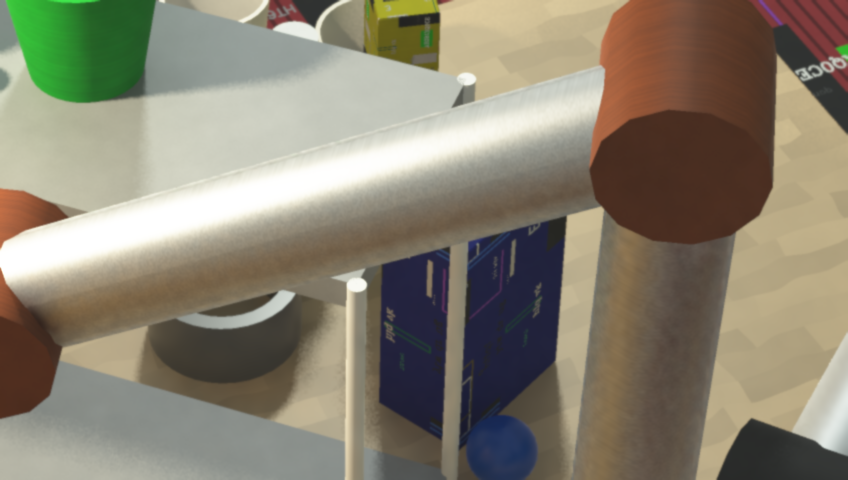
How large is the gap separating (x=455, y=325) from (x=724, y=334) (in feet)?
0.870

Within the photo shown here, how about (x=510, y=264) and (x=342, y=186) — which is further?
(x=510, y=264)

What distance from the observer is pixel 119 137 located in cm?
155.8

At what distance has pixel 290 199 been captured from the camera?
1232 mm

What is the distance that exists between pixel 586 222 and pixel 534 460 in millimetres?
234

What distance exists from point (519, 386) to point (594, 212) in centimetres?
17.3

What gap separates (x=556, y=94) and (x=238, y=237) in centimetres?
15.2

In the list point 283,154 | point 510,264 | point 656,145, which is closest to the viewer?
point 656,145

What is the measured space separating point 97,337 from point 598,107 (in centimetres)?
26.8

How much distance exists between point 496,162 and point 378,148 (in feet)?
0.185

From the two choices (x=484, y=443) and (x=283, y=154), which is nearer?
(x=283, y=154)

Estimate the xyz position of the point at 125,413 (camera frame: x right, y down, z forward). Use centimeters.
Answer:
(-17.9, 10.4, 183.7)

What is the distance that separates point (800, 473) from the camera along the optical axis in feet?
3.593

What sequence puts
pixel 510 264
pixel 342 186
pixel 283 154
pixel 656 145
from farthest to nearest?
pixel 510 264
pixel 283 154
pixel 342 186
pixel 656 145

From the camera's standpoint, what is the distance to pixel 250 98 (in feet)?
5.190

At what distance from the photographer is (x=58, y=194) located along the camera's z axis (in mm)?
1527

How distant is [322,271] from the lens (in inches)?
48.95

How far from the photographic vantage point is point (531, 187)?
1184mm

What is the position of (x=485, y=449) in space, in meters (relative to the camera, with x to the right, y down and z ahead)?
(0.036, 0.123, 1.799)

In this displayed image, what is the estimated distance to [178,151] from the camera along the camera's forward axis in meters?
1.552

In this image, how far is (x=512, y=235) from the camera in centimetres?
176.5

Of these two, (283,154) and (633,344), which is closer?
(633,344)

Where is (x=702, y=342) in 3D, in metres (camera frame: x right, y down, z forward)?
(0.112, 0.041, 1.235)
